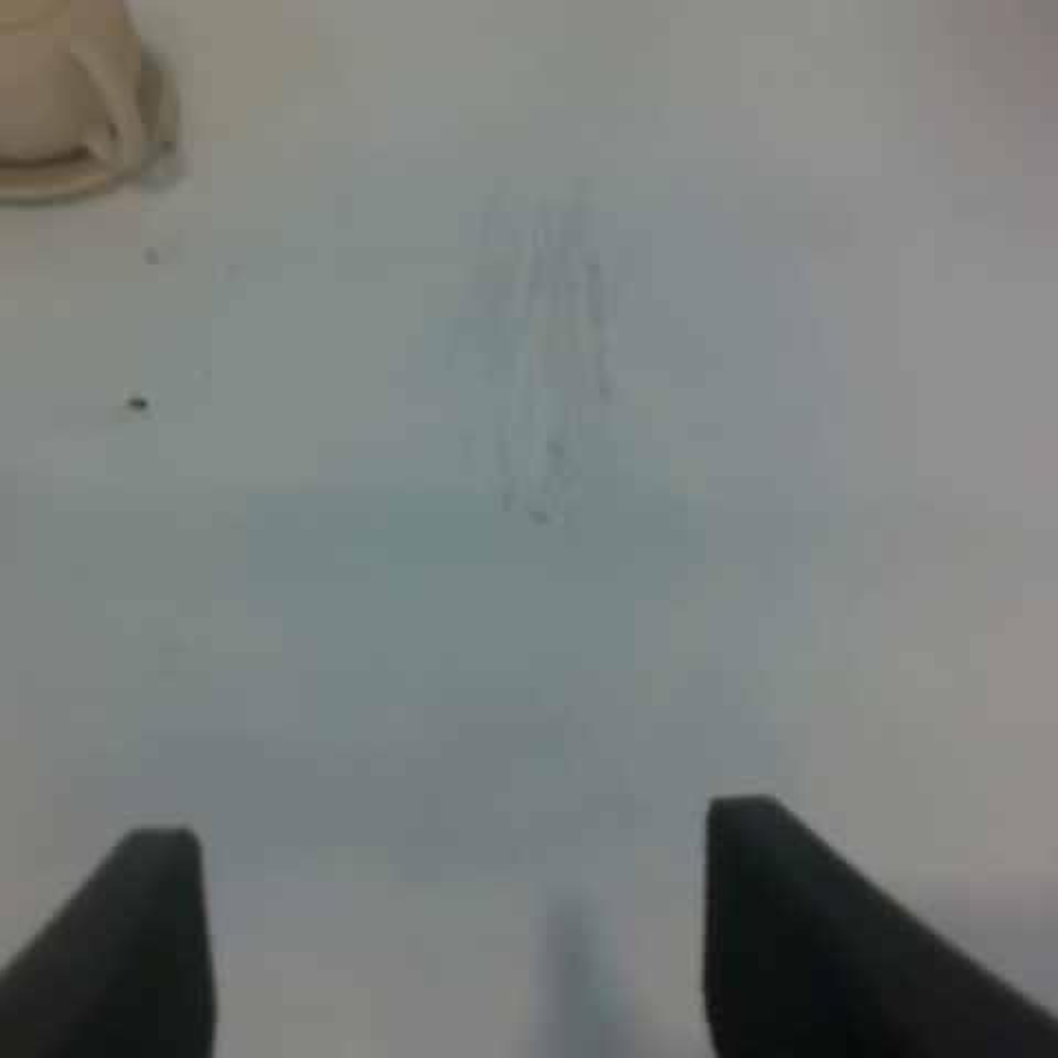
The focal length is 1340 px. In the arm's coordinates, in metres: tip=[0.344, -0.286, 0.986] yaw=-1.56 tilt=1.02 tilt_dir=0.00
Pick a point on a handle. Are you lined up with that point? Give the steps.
Handle: pixel (126, 153)
Where the gripper would land, going straight down: below the image
Offset right in the image ≈ -0.086 m
Offset up in the image ≈ 0.363 m
Image right, in the arm's axes = (cos(yaw), sin(yaw)) = (cos(-1.56), sin(-1.56)) = (0.011, -1.000)
Image up, in the arm's axes = (-sin(yaw), cos(yaw)) = (1.000, 0.011)
Move = offset right * image right + offset up * image up = -0.086 * (0.011, -1.000) + 0.363 * (1.000, 0.011) = (0.362, 0.090) m
Target = tip + move = (0.344, -0.286) + (0.362, 0.090) = (0.706, -0.196) m
Length of the move = sqrt(0.362^2 + 0.090^2) = 0.373 m
Lined up (within 0.02 m)? 0.373 >= 0.02, so no
